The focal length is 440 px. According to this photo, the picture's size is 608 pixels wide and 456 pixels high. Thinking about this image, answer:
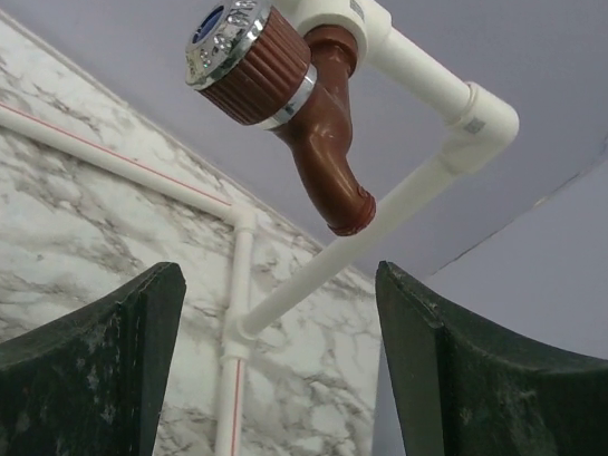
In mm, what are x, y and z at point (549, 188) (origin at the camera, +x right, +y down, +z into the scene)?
(344, -55, 615)

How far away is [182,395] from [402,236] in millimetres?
421

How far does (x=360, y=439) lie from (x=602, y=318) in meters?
0.314

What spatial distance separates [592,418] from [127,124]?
678mm

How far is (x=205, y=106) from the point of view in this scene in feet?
2.112

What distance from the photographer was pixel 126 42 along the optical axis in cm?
60.7

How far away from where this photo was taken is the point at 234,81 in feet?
0.438

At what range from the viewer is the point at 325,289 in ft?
2.258

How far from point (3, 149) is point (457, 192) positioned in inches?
23.47

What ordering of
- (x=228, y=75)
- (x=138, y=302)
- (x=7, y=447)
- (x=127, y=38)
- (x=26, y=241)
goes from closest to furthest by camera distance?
(x=7, y=447), (x=138, y=302), (x=228, y=75), (x=26, y=241), (x=127, y=38)

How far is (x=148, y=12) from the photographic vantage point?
57.3cm

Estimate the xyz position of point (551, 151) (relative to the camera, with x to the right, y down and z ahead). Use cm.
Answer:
(32.9, -10.2, 58.1)

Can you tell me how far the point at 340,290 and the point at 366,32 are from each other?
53.2 centimetres

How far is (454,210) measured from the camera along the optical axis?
66.9 cm

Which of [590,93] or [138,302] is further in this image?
[590,93]

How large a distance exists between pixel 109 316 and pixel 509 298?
57.7 cm

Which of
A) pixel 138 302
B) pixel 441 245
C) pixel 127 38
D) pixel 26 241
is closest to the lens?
pixel 138 302

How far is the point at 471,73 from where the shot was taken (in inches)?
21.26

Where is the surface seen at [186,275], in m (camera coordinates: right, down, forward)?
(-0.147, 0.060, 0.545)

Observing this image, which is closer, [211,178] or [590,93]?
[590,93]

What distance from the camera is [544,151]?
22.95 inches

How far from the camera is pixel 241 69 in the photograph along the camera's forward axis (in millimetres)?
131

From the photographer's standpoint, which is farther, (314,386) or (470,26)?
(314,386)
